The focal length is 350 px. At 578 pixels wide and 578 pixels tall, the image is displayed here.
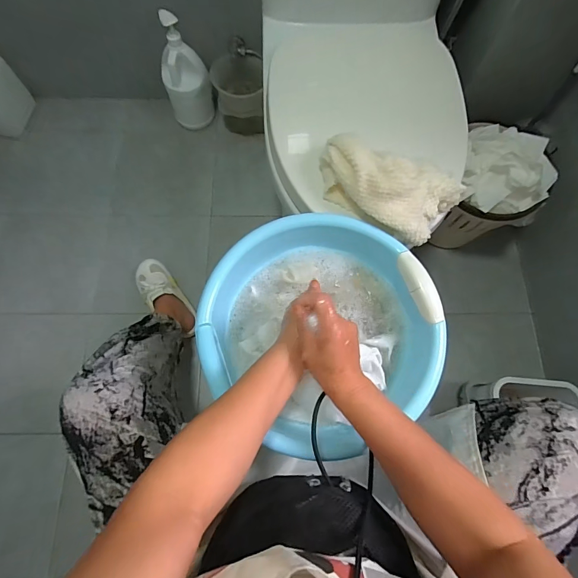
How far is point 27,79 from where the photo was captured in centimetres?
112.4

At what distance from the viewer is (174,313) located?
0.85m

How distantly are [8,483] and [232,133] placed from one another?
1.14m

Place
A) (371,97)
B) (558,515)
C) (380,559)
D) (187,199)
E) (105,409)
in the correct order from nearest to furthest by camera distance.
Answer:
(380,559)
(558,515)
(105,409)
(371,97)
(187,199)

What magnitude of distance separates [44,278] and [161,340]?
0.49 meters

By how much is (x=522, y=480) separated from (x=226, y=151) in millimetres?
1091

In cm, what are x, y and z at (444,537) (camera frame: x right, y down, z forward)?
(14.5, 23.1, 32.6)

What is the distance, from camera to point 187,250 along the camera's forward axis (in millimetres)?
1034

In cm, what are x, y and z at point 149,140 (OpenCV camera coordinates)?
(-44.0, -46.8, 110.7)

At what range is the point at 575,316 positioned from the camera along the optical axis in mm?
826

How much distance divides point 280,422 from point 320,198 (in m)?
0.35

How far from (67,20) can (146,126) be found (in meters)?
0.33

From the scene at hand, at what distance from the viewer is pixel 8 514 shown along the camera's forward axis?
2.719ft

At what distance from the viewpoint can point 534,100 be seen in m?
0.81

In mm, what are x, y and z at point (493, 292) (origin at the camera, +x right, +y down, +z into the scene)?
(597, 10, 1023)

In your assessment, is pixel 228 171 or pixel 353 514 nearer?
pixel 353 514

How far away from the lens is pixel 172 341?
2.517ft

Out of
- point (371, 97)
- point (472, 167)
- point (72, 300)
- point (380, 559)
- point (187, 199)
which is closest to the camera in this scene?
point (380, 559)

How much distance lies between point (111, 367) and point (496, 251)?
1.06m

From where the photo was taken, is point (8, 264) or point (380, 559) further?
point (8, 264)

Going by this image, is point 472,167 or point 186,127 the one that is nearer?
point 472,167

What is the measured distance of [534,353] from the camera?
94.1 centimetres

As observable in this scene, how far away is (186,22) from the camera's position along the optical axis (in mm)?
928
